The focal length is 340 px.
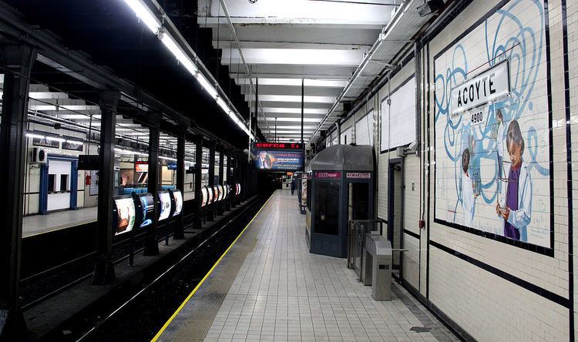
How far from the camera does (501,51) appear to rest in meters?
3.37

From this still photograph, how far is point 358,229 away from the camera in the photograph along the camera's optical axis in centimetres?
688

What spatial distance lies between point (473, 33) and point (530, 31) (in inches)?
38.7

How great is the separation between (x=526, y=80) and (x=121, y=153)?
22.3m

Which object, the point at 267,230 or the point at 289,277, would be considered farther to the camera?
the point at 267,230

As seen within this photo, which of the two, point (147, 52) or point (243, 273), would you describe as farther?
point (243, 273)

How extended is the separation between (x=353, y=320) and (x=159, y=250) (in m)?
5.95

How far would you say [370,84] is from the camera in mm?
8664

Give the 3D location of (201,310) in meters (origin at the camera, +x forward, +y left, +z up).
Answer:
(4.83, 1.26, -2.01)

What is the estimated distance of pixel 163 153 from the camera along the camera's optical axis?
23.0 m

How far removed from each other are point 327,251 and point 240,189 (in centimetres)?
1612

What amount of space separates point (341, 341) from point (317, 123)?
14131 millimetres

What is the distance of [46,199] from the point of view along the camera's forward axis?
1506 centimetres

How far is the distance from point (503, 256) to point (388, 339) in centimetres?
169

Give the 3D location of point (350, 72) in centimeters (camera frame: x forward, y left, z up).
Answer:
(905, -165, 266)

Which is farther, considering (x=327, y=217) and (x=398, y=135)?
(x=327, y=217)

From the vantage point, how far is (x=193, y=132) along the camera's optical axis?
10922mm

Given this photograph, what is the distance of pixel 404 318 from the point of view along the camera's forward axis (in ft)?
15.4

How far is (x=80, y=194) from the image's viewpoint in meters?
18.1

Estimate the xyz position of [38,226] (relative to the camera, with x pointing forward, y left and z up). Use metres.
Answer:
(11.66, 8.67, -1.94)

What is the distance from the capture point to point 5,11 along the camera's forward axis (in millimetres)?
3346

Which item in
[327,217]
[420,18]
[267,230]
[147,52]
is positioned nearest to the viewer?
[420,18]

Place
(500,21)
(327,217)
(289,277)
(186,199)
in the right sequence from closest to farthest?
(500,21) < (289,277) < (327,217) < (186,199)
